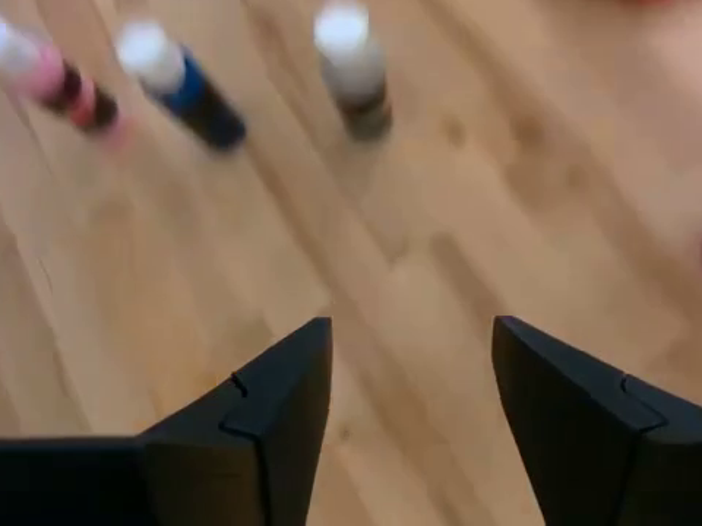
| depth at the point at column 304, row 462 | 8.2 centimetres |
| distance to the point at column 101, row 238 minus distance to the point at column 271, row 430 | 28.2 centimetres |
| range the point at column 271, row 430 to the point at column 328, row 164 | 27.4 centimetres |
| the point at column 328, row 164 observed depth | 32.3 centimetres |
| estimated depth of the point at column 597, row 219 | 28.1 centimetres |
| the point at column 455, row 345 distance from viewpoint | 28.3 centimetres |
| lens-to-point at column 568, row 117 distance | 29.7 centimetres |
